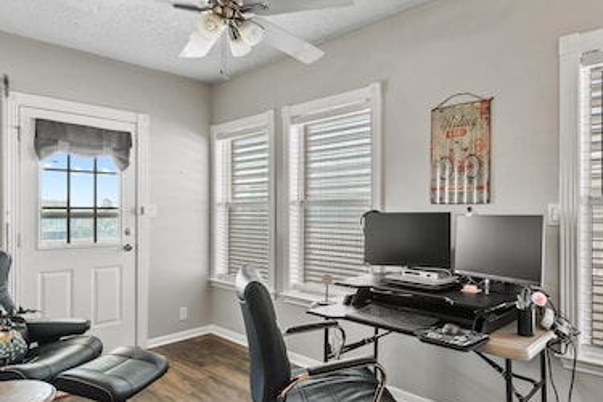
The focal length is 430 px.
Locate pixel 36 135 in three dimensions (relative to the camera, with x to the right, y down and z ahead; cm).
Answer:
(-206, -51, 388)

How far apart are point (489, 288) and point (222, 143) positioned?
3.26 metres

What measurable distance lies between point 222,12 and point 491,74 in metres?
1.50

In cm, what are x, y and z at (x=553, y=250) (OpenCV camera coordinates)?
(136, 26, 212)

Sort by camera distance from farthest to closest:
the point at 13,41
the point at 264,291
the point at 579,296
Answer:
the point at 13,41 → the point at 579,296 → the point at 264,291

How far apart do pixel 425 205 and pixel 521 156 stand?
708 millimetres

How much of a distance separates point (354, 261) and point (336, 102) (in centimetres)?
124

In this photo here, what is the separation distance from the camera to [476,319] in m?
1.90

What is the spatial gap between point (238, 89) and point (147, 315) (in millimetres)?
2352

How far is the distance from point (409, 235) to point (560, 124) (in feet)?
3.41

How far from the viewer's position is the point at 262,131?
13.7 ft

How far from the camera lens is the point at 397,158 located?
295 cm

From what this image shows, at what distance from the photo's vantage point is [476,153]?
8.09ft

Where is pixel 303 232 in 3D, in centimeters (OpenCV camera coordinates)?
(4, 28, 380)

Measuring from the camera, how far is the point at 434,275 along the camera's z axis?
2.43 metres

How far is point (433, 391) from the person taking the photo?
2.68 metres

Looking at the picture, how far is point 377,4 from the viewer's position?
285 centimetres

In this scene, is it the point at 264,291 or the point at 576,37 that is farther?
the point at 576,37

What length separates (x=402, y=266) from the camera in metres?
2.57

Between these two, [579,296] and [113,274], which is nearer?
[579,296]

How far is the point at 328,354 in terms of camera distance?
8.53 feet

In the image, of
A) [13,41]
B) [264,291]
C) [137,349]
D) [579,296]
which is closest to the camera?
[264,291]

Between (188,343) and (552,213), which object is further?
(188,343)
